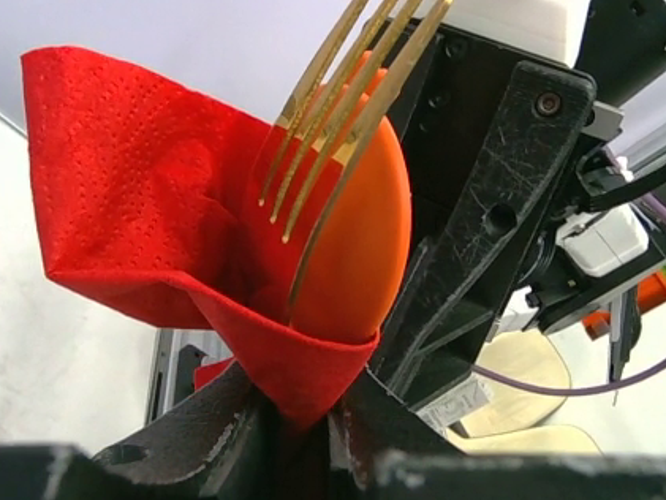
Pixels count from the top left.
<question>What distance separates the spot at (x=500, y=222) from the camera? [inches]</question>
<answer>6.8 inches</answer>
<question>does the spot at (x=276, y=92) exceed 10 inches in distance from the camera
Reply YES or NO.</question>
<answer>YES</answer>
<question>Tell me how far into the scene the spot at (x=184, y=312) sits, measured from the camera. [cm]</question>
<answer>10.3 centimetres</answer>
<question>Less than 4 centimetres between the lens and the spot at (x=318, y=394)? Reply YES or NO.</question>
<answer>NO</answer>
